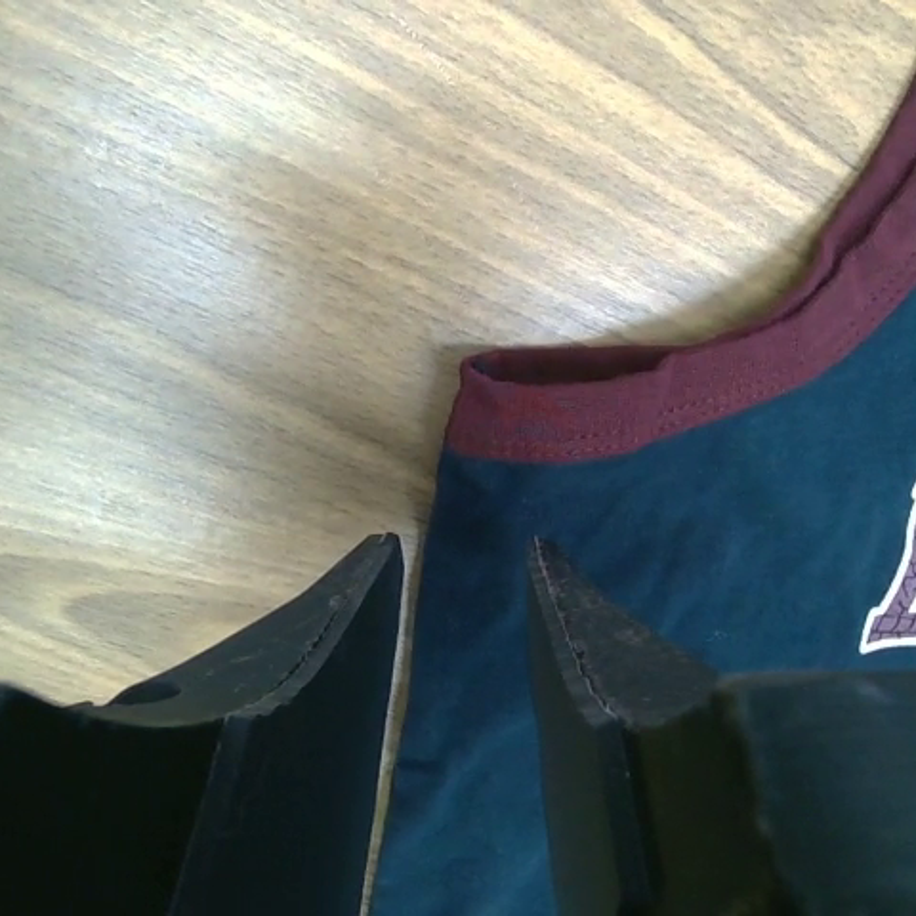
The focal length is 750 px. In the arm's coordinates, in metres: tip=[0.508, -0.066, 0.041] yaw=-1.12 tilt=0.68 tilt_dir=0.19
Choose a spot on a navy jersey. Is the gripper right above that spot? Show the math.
Navy jersey: at (842, 485)
Where the gripper would land: (449, 526)
Error right in the picture ≈ 0.095 m
Error up in the picture ≈ 0.004 m
Picture right, in the arm's axes = (cos(yaw), sin(yaw)) = (cos(-1.12), sin(-1.12)) = (0.436, -0.900)
Picture up, in the arm's axes = (-sin(yaw), cos(yaw)) = (0.900, 0.436)
Move = error right × picture right + error up × picture up = 0.095 × (0.436, -0.900) + 0.004 × (0.900, 0.436) = (0.045, -0.084) m
Target = tip + move = (0.508, -0.066) + (0.045, -0.084) = (0.553, -0.150) m
Length of the move = √(0.045² + (-0.084)²) = 0.095 m
Lined up (within 0.02 m)? 0.095 ≥ 0.02, so no
